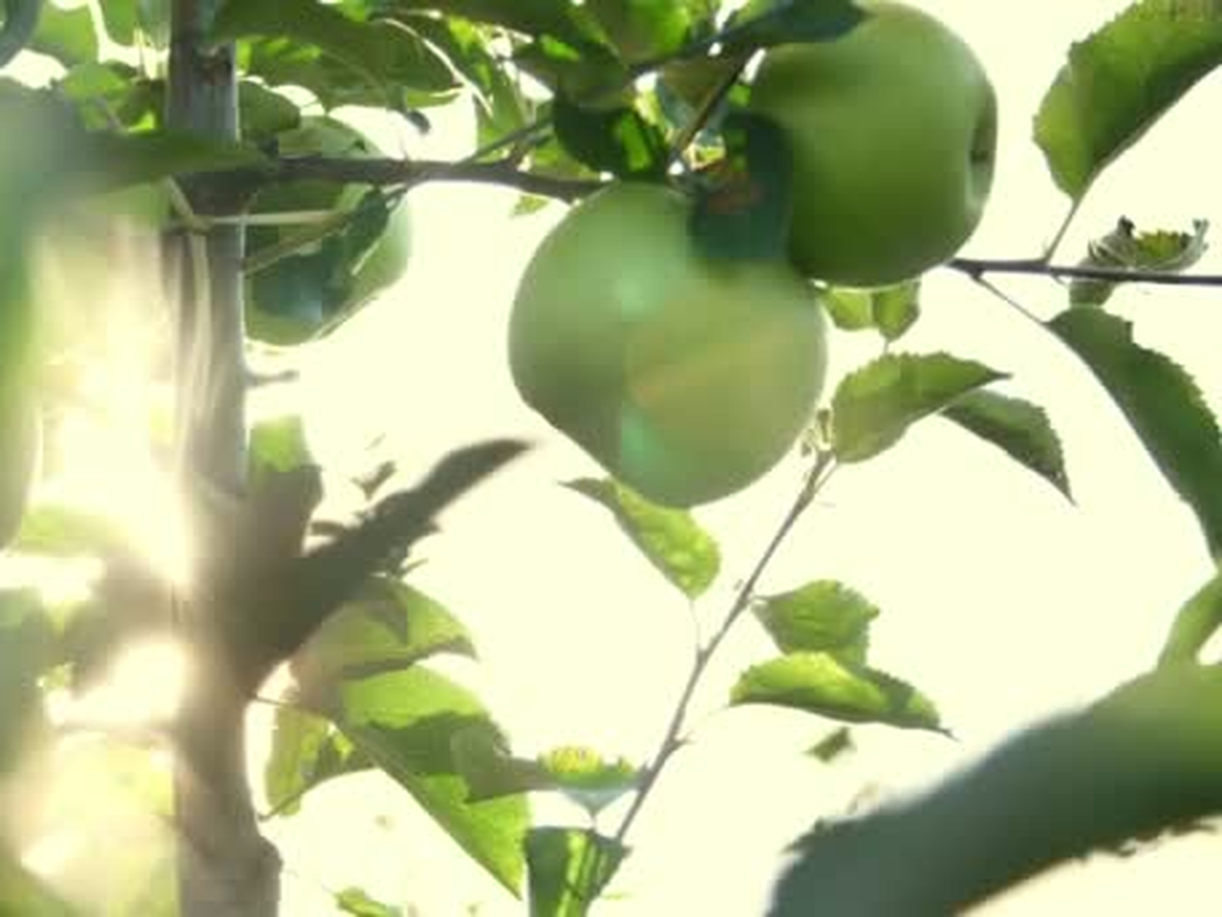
Is the green apple @ column 665, row 347 more than 1 inch wide, edge to edge? (yes/no)
Yes.
Depth of the green apple @ column 665, row 347 from the viewer? [inches] A rough figure will do.
25 inches.
What's the 3D distance the green apple @ column 665, row 347 to the thin twig @ column 719, row 636? [inches] A rough figure will do.
4 inches.
